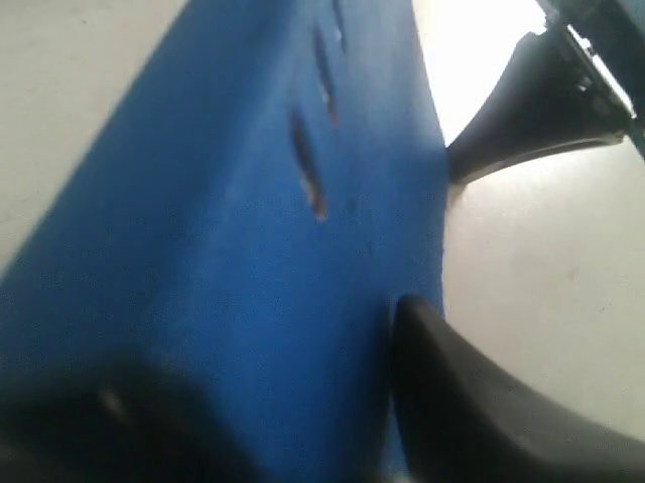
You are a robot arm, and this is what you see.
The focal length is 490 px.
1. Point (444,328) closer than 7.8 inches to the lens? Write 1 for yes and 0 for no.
1
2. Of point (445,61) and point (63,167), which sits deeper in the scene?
Point (445,61), it's more distant.
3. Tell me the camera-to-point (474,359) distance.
That's 3.5 inches.
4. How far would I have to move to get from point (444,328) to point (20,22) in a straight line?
Best guess: 7.9 inches.
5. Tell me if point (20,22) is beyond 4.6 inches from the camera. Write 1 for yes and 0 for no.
1
